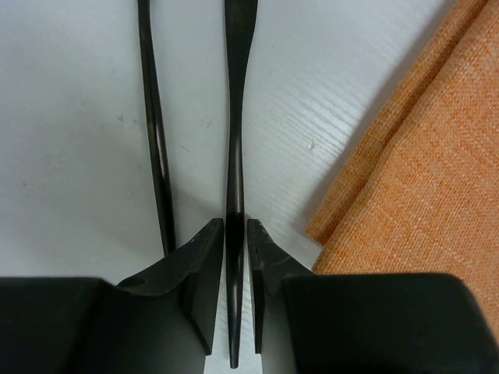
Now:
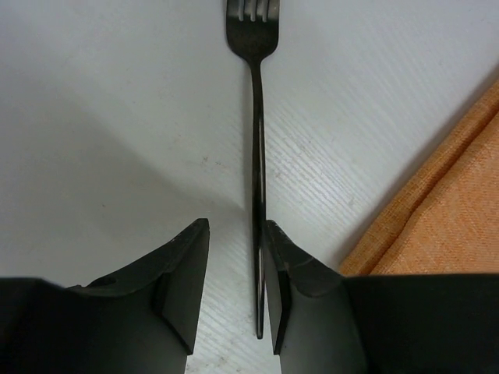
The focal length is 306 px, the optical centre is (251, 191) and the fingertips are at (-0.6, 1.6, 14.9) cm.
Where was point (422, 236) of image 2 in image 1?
[398, 171]
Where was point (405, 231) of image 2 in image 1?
[376, 169]
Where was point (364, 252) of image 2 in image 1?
[329, 204]
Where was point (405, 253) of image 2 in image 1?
[376, 197]
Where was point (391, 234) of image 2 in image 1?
[361, 176]
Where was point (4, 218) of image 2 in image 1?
out of view
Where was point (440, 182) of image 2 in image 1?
[420, 100]
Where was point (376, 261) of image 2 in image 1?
[344, 212]
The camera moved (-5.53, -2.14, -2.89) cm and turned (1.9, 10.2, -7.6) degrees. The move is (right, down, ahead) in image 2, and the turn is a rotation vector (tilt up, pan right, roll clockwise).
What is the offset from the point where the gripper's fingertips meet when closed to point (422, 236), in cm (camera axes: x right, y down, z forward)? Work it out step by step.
Same point in image 1: (398, 171)
Lens distortion: small
With the camera's turn undone = (398, 171) rotated by (-1.9, -10.2, 7.6) degrees = (336, 197)
Parallax in x = 336 − 422 = -86 px
Pixels from centre = 336 − 251 = 85 px
Depth = (focal length × move right − pixels from centre × move ahead) ÷ parallax = (306 × (-5.53) − 85 × (-2.89)) ÷ (-86) = (-1692.18 − (-245.65)) ÷ (-86) = -1446.53 ÷ (-86) = 16.8 cm
Right of the camera ≈ 9.6 cm
Down from the camera ≈ 2.5 cm
From the fingertips = (right, down, depth) − fingertips = (9.6, 2.5, 16.8) − (-0.6, 1.6, 14.9) = (10.2, 0.9, 1.9) cm
Between the fingers? no
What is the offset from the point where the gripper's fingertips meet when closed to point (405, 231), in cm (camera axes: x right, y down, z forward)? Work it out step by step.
Same point in image 1: (376, 169)
Lens distortion: small
With the camera's turn undone = (376, 169) rotated by (-1.9, -10.2, 7.6) degrees = (317, 192)
Parallax in x = 317 − 405 = -88 px
Pixels from centre = 317 − 251 = 66 px
Depth = (focal length × move right − pixels from centre × move ahead) ÷ parallax = (306 × (-5.53) − 66 × (-2.89)) ÷ (-88) = (-1692.18 − (-190.74)) ÷ (-88) = -1501.44 ÷ (-88) = 17.1 cm
Right of the camera = (x − centre x) × depth ÷ focal length = (405 − 251) × 17.1 ÷ 306 = 8.6 cm
Down from the camera = (y − centre y) × depth ÷ focal length = (231 − 191) × 17.1 ÷ 306 = 2.2 cm
From the fingertips = (right, down, depth) − fingertips = (8.6, 2.2, 17.1) − (-0.6, 1.6, 14.9) = (9.2, 0.6, 2.2) cm
Between the fingers? no
